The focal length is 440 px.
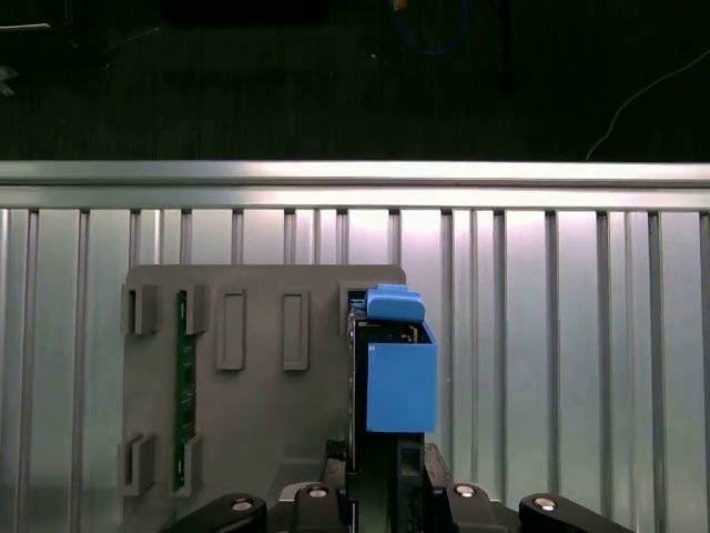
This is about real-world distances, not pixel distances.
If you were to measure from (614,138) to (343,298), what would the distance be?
3.896 feet

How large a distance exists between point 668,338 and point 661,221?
0.293 feet

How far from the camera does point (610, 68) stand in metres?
1.181

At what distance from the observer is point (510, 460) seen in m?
0.327

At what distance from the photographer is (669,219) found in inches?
13.16

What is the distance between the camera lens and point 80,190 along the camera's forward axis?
1.096ft

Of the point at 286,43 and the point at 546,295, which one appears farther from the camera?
the point at 286,43

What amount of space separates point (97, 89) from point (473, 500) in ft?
4.563

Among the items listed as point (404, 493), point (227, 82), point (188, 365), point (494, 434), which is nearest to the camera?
point (404, 493)

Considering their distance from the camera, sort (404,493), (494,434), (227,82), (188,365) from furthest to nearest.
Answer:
(227,82) > (494,434) > (188,365) > (404,493)

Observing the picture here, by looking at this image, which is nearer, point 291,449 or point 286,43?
point 291,449

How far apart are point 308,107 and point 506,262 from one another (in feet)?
3.156

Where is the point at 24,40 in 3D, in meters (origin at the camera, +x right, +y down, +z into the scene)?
(-0.875, -0.612, 1.151)

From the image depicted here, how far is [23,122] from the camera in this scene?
3.829ft

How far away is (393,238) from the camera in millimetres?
336

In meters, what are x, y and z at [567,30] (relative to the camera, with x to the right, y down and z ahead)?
(0.577, -0.656, 1.181)

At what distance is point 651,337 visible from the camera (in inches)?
13.05

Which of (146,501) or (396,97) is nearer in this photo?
(146,501)

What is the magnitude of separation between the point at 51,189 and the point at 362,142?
904 millimetres

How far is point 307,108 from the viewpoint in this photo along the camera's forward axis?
3.805 feet

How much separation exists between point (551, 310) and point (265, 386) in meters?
0.222

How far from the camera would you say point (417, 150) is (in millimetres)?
1159

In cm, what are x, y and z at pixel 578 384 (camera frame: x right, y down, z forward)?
(16.9, 8.5, 32.9)
